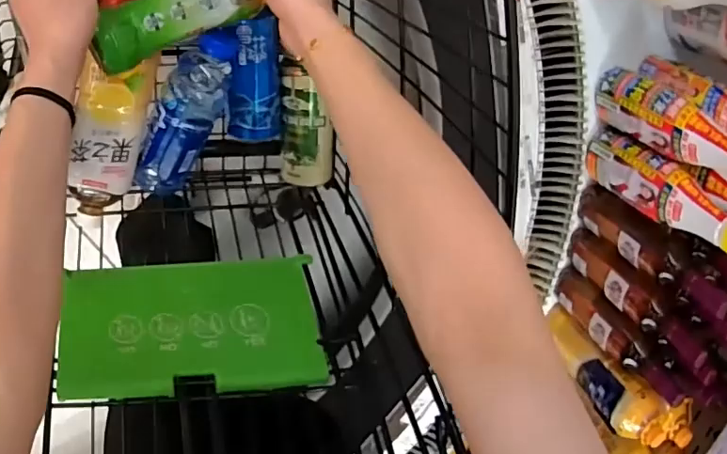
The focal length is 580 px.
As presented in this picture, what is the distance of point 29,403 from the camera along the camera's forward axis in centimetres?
28.6

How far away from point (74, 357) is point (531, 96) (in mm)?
674

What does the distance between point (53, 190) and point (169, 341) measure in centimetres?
21.5

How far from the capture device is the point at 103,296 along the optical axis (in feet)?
1.770

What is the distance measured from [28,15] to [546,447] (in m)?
0.472

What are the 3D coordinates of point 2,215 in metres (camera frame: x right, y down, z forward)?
(-0.220, -0.012, 0.307)

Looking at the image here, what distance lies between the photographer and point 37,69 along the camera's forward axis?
0.366 m

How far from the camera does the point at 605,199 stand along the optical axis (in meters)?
0.862

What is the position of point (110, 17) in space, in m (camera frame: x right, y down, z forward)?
(-0.218, -0.200, 0.475)

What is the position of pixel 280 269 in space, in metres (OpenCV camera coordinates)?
(-0.089, 0.046, 0.618)

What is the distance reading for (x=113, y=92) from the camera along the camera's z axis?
1.800 feet

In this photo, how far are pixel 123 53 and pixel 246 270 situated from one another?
10.30 inches

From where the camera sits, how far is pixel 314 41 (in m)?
0.435

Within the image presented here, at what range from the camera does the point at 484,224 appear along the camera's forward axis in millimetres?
342

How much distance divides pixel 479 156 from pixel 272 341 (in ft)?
1.441

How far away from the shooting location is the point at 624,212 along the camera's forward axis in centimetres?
83.5

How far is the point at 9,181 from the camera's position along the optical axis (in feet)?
1.048
